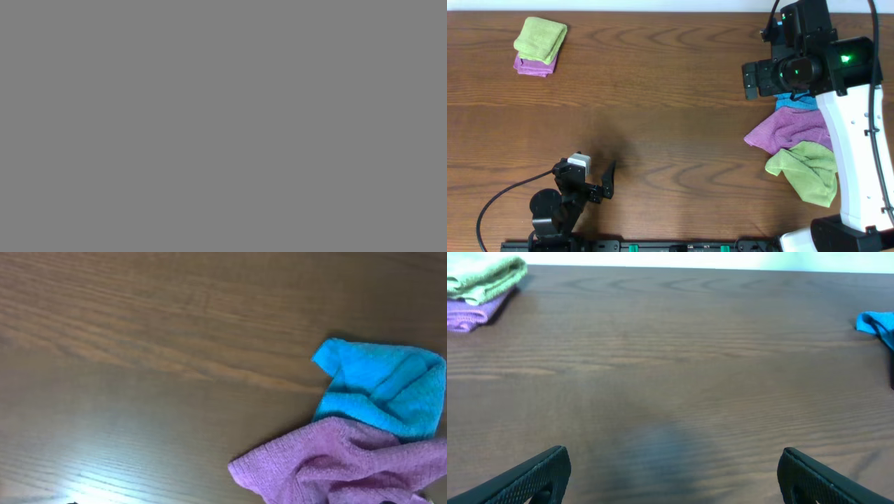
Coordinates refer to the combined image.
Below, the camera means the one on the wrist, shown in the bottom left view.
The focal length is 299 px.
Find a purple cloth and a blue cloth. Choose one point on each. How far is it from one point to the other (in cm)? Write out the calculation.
Purple cloth: pixel (348, 468), depth ~ 33.7 cm
Blue cloth: pixel (389, 385), depth ~ 36.8 cm
Gap across the image ~ 11.6 cm
Depth gap = 36.8 - 33.7 = 3.1 cm
Total distance = sqrt(gap across the image**2 + depth gap**2) = sqrt(11.6**2 + 3.1**2) = 12.0 cm
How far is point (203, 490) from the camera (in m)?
0.393
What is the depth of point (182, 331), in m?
0.385
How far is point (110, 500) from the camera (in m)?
0.391
